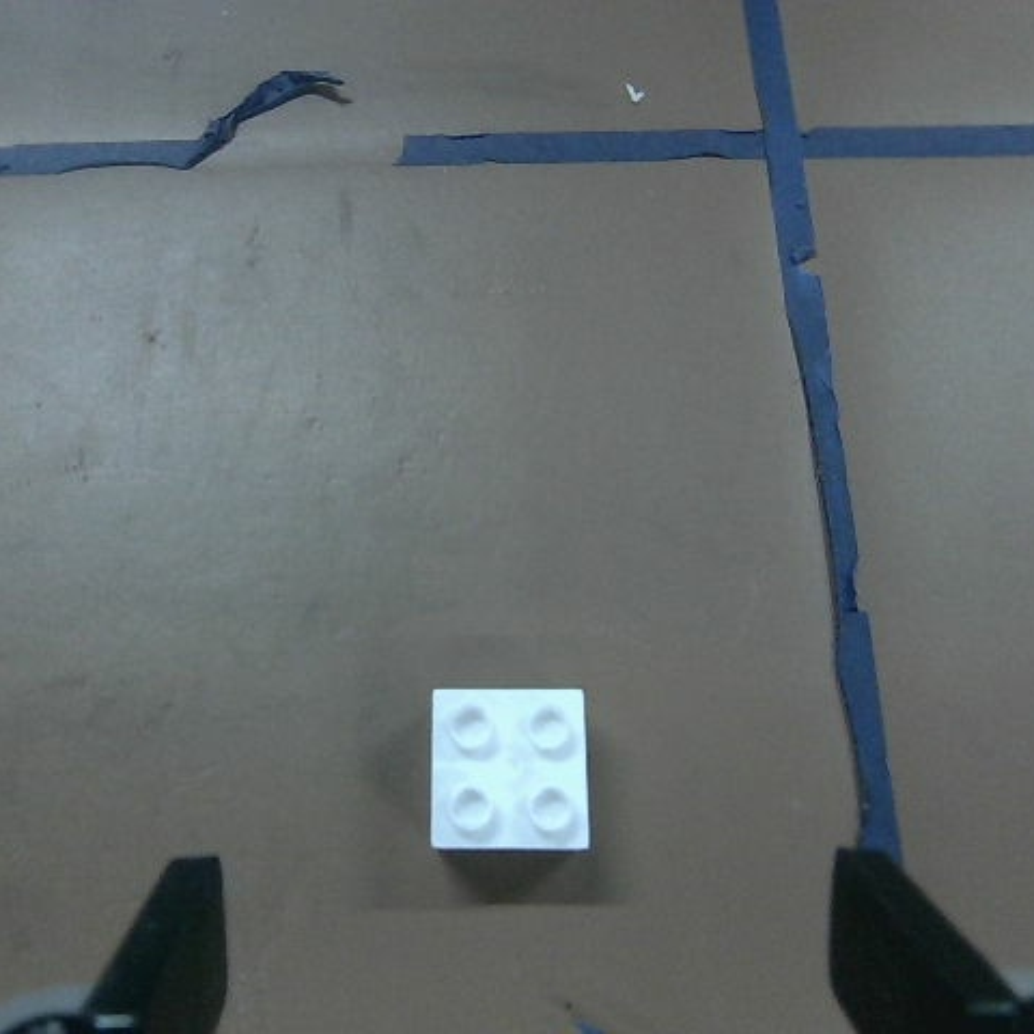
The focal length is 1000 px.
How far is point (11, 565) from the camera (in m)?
0.242
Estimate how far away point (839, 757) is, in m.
0.223
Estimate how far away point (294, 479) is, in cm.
24.8
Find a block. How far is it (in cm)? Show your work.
Position in the image: (509, 755)
Edges: (510, 690), (510, 849)
Size in pixels = 849 - 690 = 159 px
Physical size: about 3.1 cm
Depth = focal length * physical size / size in pixels = 1000 * 3.1 / 159 = 19.5 cm
